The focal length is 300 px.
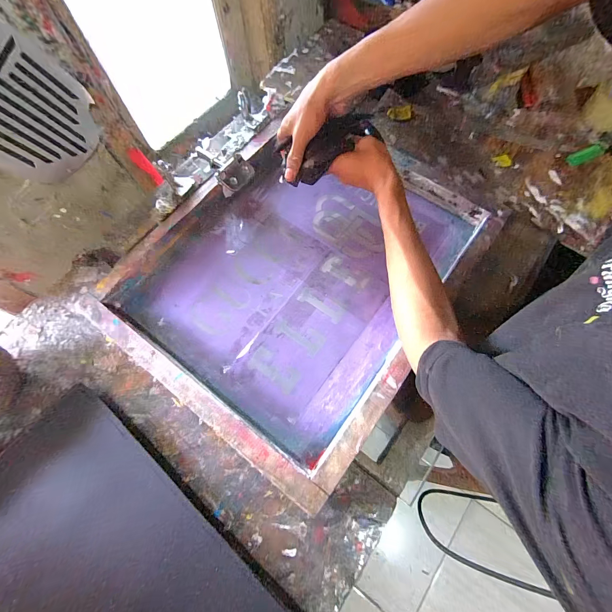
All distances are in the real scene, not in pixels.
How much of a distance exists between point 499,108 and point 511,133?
65 mm

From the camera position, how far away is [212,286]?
509 mm

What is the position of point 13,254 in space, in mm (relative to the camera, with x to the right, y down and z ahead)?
(-492, -87, 497)

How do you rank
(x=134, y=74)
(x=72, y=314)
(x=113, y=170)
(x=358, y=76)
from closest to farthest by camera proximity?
(x=358, y=76) < (x=72, y=314) < (x=113, y=170) < (x=134, y=74)

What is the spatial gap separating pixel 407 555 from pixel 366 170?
1069 millimetres

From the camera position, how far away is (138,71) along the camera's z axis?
0.779 meters

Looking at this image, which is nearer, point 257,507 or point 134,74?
point 257,507

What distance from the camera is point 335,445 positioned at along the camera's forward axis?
0.381 metres

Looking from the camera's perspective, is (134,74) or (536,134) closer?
(536,134)

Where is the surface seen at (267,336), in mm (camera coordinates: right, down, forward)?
(-62, 48, 473)

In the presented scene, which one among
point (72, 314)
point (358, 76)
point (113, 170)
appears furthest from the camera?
point (113, 170)

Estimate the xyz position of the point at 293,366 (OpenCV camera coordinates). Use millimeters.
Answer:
(-19, 93, 454)

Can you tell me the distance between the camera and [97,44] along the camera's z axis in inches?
27.93

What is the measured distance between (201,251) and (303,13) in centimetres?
66.7

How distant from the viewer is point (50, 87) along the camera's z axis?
41.0cm

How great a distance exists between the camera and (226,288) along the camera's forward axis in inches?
20.00

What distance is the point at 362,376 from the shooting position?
1.464ft

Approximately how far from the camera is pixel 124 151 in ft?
1.802

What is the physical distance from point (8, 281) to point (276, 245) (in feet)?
1.536

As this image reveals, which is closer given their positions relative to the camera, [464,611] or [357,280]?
[357,280]

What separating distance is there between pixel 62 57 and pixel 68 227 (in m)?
0.258

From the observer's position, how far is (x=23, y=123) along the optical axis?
1.333ft

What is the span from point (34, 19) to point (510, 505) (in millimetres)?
710
